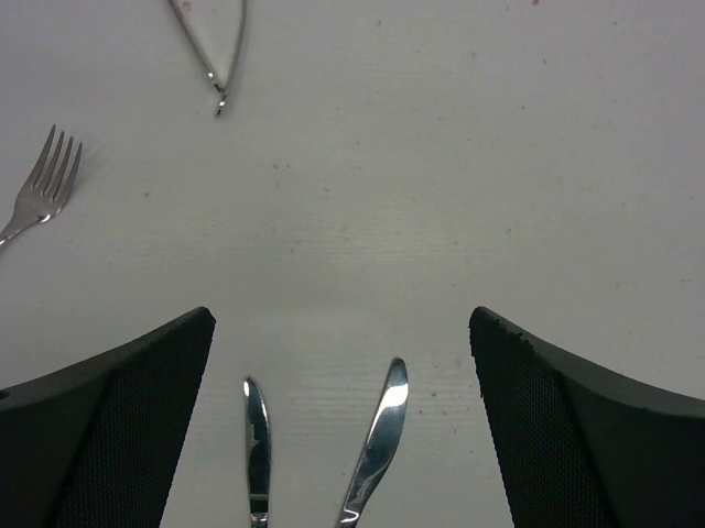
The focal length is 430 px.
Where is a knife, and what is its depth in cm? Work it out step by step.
Position in the image: (388, 422)
Opposite edges: (365, 442), (394, 452)
Size in the image = √((394 - 365)² + (452 - 442)²) = 31 px
Actual size ≈ 2.2 cm
Depth = focal length × actual size / size in the image = 430 × 2.2 / 31 = 30.5 cm
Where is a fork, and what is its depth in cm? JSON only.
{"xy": [42, 197], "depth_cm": 27.0}
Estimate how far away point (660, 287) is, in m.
0.342
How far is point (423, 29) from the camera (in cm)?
31.7
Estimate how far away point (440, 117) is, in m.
0.317
